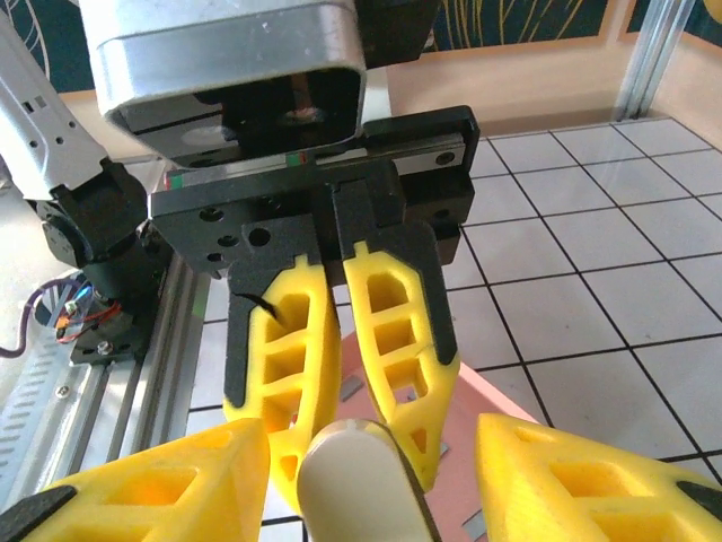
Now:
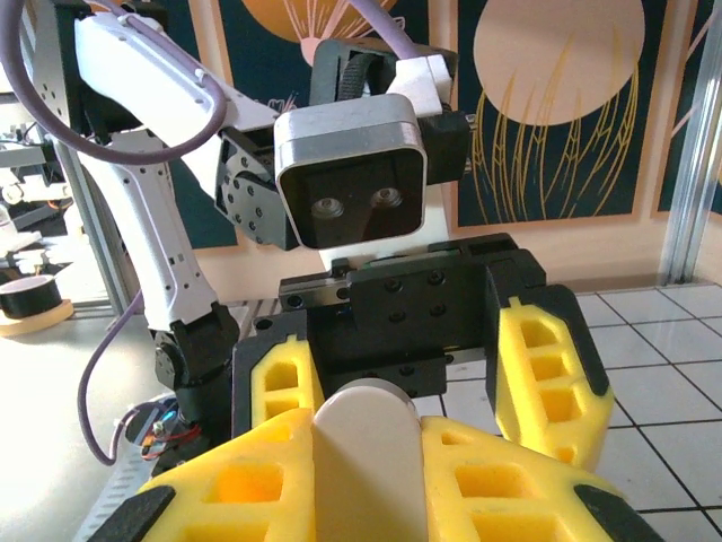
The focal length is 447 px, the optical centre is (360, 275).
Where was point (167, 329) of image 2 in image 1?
[48, 197]
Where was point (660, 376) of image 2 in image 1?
[606, 220]
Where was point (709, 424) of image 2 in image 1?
[646, 266]
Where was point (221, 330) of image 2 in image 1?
[122, 193]
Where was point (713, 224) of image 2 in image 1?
[683, 47]
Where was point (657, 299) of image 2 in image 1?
[610, 137]
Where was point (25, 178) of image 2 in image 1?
out of view
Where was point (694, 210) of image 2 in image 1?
[665, 31]
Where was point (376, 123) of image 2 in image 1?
moved
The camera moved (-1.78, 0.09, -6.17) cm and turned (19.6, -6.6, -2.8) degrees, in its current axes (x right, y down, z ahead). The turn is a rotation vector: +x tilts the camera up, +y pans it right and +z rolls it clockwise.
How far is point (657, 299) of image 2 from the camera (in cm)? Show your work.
Match in image 1: (610, 137)
Lens distortion: small
Corrected for the turn = (610, 137) rotated by (-19.6, 6.6, 2.8) degrees = (673, 304)
Parallax in x = 673 - 657 = 16 px
Pixels from centre = 673 - 360 = 313 px
Depth = (focal length * move right - pixels from centre * move ahead) / parallax = (447 * (-1.78) - 313 * (-6.17)) / 16 = (-795.66 - (-1931.21)) / 16 = 1135.55 / 16 = 71.0 cm
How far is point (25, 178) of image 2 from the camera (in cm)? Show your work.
Match in image 1: out of view, so can't triangulate
Estimated depth: about 115.6 cm
